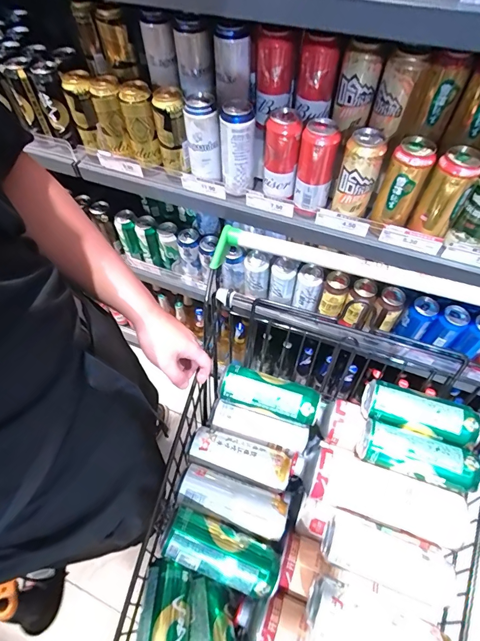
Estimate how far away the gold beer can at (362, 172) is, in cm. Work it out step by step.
Endpoints: (372, 128), (344, 215)
Real size ≈ 16.4 cm
Size in pixels = √((372 − 344)² + (215 − 128)²) = 91 px
Focal length ≈ 360 px
Depth = focal length × real size / size in pixels = 360 × 16.4 / 91 = 64.9 cm
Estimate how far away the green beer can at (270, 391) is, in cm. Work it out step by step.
Endpoints: (222, 379), (318, 410)
Real size ≈ 17.1 cm
Size in pixels = √((318 − 222)² + (410 − 379)²) = 101 px
Depth = focal length × real size / size in pixels = 360 × 17.1 / 101 = 61.0 cm
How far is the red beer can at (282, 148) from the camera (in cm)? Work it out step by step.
Endpoints: (285, 107), (278, 199)
Real size ≈ 17.6 cm
Size in pixels = √((285 − 278)² + (199 − 107)²) = 92 px
Depth = focal length × real size / size in pixels = 360 × 17.6 / 92 = 68.9 cm
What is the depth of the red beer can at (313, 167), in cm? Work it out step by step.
Endpoints: (325, 118), (304, 215)
Real size ≈ 18.6 cm
Size in pixels = √((325 − 304)² + (215 − 118)²) = 99 px
Depth = focal length × real size / size in pixels = 360 × 18.6 / 99 = 67.6 cm
